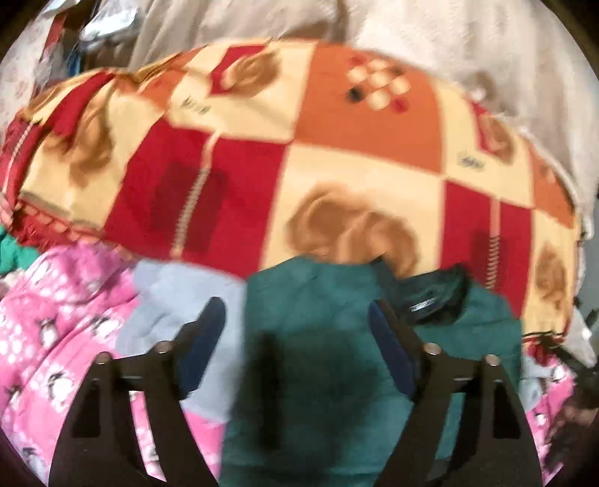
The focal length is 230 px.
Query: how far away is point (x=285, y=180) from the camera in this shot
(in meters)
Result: 0.343 m
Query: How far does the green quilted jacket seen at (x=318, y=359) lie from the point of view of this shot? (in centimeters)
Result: 20.2 cm
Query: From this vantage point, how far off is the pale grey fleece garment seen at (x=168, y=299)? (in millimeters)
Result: 265 mm
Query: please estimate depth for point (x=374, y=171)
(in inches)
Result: 13.1 in
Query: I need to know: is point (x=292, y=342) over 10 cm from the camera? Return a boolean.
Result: true
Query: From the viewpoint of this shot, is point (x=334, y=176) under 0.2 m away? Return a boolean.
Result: false
